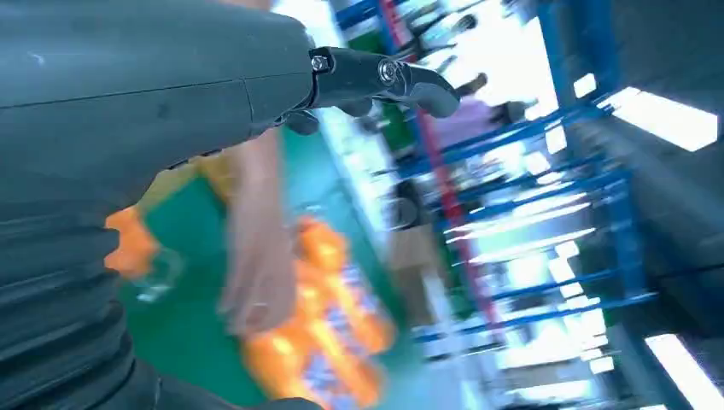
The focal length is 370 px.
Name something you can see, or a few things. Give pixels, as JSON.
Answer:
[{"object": "blurred bottle", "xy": [125, 244]}]

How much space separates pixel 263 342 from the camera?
41.1cm

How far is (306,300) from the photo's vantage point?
486 mm
